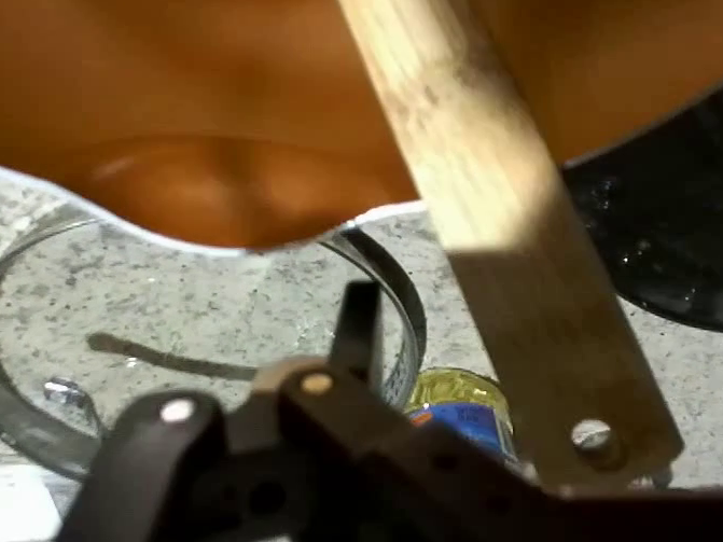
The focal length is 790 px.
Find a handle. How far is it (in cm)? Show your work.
Position in the image: (562, 349)
Opposite edges: (413, 177), (534, 123)
Apparent size = sqrt((534 - 413)^2 + (177 - 123)^2) = 133 px
Actual size ≈ 2.3 cm
Distance = focal length * actual size / apparent size = 790 * 2.3 / 133 = 13.7 cm
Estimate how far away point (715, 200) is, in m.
0.351
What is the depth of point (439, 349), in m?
0.457
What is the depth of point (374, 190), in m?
0.150
